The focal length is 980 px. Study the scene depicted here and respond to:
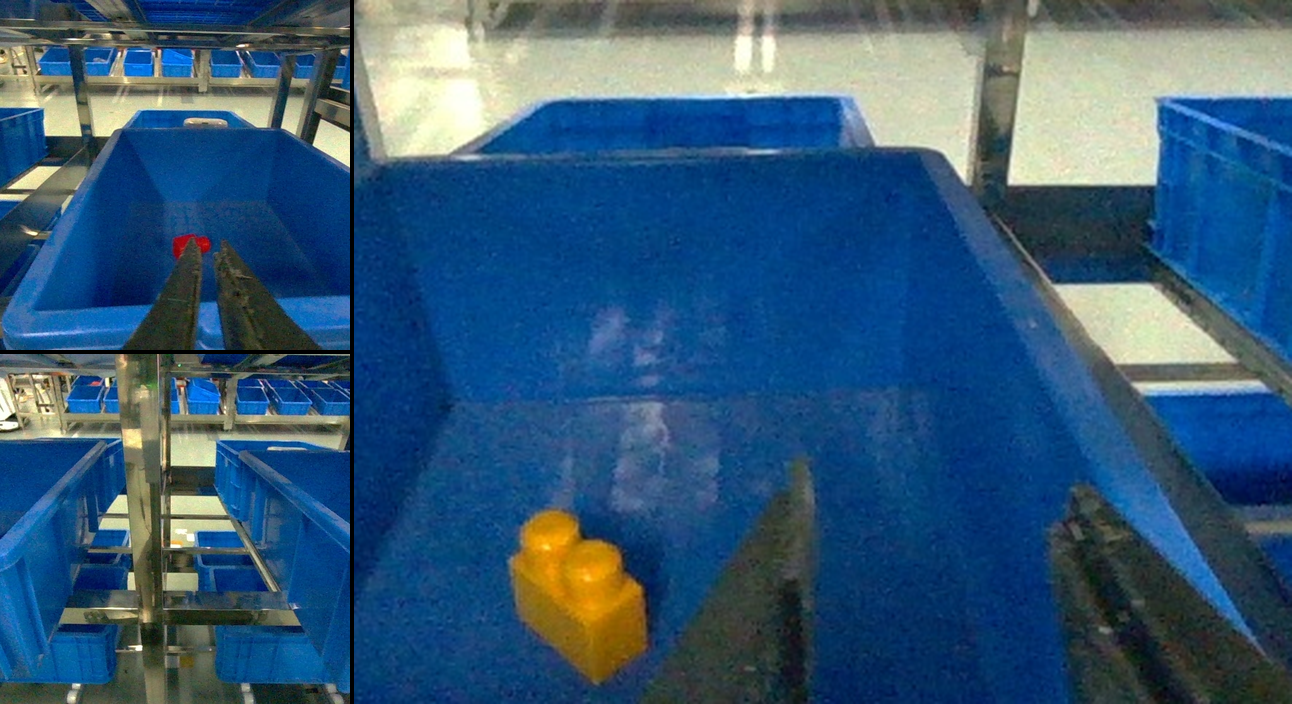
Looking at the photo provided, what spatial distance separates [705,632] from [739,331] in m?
0.572

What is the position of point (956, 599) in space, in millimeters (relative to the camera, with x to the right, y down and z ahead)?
(66, 124, 492)

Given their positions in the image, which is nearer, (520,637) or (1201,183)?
(520,637)

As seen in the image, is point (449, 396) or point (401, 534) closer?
point (401, 534)

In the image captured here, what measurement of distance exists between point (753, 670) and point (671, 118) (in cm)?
98.8

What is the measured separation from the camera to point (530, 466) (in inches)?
23.63

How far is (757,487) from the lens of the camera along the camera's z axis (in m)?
0.577

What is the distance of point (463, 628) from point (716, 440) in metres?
0.191

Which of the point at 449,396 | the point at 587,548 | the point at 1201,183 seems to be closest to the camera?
the point at 587,548

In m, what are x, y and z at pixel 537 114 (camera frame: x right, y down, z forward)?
(-0.279, -0.234, 0.954)

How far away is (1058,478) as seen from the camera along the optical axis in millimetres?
338

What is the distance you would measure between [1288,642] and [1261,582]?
0.136 ft

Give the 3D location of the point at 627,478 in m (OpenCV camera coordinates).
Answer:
(-0.116, 0.075, 0.588)

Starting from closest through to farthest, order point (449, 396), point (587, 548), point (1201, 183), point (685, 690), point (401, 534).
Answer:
1. point (685, 690)
2. point (587, 548)
3. point (401, 534)
4. point (449, 396)
5. point (1201, 183)

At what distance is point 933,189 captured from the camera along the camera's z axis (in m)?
0.558

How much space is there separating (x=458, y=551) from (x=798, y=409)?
223 mm

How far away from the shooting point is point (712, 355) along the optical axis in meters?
0.653

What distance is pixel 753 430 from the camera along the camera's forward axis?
628mm

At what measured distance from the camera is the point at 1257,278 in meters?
0.816

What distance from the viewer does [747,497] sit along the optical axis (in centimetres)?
57.1

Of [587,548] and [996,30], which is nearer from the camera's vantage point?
[587,548]

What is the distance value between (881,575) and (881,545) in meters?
0.022

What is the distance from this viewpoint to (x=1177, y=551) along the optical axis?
10.57 inches
